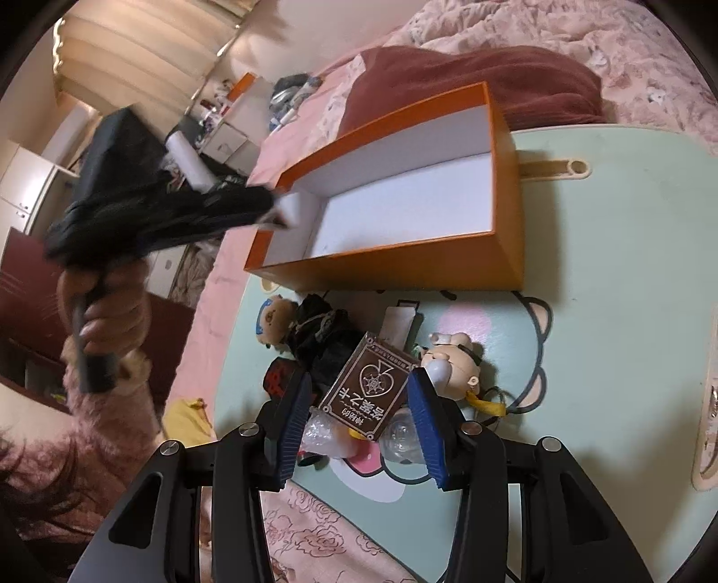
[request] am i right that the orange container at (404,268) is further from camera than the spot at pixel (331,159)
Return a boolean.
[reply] False
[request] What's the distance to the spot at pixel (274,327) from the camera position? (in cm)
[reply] The depth is 26.9 centimetres.
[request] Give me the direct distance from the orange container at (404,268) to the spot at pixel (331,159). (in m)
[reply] About 0.159 metres, straight-line.
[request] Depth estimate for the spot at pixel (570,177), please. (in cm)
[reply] Close to 13.1 centimetres.
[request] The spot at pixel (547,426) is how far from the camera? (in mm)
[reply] About 106 millimetres.
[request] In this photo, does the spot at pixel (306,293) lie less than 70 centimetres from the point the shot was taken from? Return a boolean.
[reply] True
